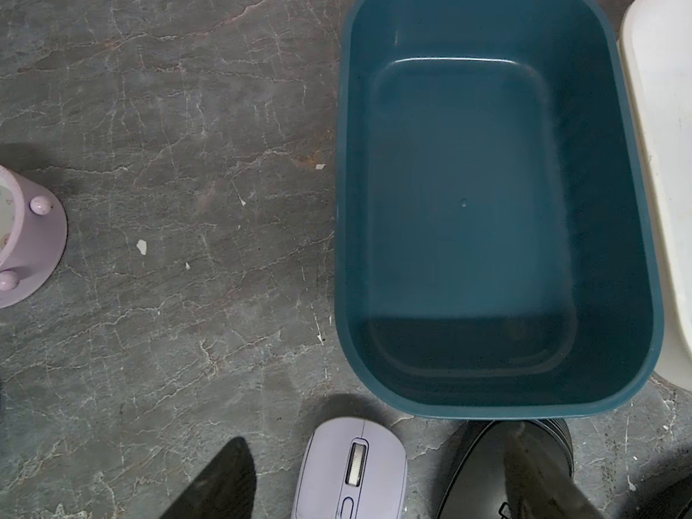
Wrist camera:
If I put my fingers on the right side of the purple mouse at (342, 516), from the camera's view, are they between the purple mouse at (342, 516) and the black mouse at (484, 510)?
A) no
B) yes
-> B)
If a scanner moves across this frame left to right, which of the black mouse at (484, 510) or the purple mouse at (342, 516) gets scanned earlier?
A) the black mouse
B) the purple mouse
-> B)
